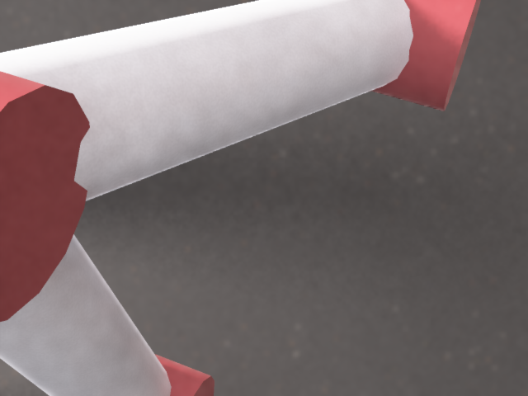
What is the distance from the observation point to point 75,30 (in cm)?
68.2

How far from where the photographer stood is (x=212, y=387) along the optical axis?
376 millimetres

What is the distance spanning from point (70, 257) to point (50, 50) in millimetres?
59

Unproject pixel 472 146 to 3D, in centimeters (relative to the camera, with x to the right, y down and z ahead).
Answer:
(16.4, -4.1, 59.8)

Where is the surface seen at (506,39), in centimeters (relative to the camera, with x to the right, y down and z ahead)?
(21.5, -14.1, 67.6)

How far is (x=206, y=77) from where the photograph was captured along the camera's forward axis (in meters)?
0.201

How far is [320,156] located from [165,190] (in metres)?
0.123

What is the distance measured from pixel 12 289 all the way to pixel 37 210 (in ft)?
0.059

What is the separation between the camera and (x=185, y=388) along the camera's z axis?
34.8 centimetres

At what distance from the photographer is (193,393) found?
13.62 inches

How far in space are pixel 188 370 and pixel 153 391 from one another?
0.167 feet

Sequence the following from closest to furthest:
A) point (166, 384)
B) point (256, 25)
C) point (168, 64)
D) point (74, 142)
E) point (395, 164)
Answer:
point (74, 142), point (168, 64), point (256, 25), point (166, 384), point (395, 164)

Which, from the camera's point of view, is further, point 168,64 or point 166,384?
point 166,384

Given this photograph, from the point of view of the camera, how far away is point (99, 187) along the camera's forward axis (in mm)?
186

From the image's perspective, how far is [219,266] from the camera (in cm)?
52.9

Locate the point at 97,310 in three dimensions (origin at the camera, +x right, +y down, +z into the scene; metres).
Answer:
(-0.051, 0.035, 0.234)

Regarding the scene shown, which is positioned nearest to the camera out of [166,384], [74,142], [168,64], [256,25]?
[74,142]

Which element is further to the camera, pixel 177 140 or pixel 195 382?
pixel 195 382

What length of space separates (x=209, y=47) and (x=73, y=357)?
105mm

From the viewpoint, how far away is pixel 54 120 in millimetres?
159

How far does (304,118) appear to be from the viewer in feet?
2.021

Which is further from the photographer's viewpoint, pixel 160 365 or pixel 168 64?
pixel 160 365

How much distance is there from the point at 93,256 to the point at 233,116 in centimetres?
34.7
